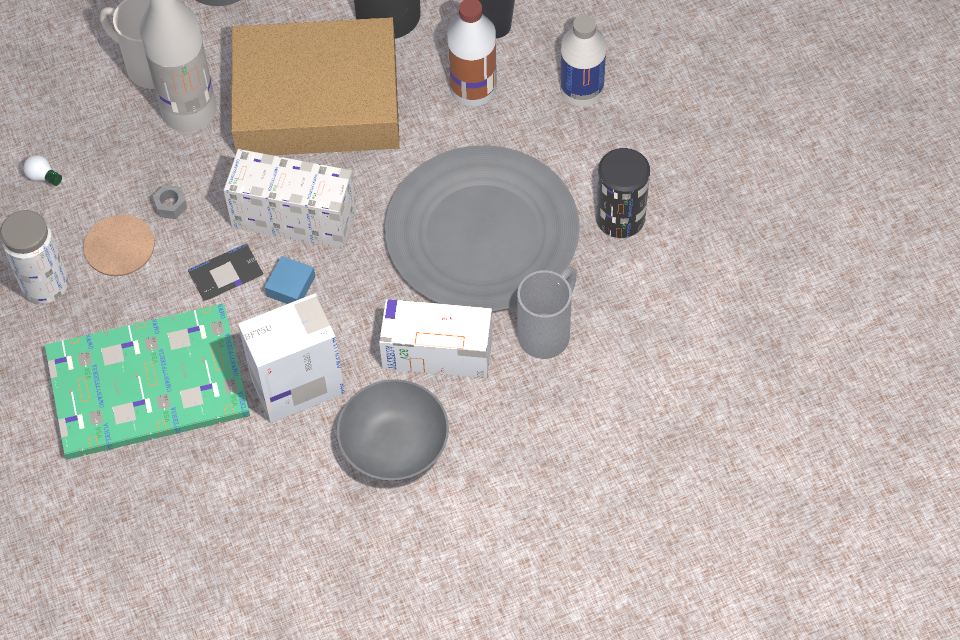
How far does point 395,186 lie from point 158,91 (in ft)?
1.112

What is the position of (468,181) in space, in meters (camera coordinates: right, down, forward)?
(-0.015, -0.185, 2.779)

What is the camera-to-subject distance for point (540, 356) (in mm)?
2650

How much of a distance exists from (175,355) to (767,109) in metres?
0.866

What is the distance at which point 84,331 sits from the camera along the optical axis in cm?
268.6

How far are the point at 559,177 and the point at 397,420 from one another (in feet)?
1.339

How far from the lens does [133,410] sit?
261.2 cm

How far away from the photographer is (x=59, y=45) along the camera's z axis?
2.907 metres

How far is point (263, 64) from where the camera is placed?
2.807m

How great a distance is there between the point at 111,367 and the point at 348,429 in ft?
1.044

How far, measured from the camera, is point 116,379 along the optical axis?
2.633 m

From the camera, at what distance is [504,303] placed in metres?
2.676

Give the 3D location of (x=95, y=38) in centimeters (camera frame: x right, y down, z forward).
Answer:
(-53.7, -39.3, 291.2)

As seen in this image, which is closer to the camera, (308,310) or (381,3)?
(308,310)

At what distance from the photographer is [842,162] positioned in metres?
2.791
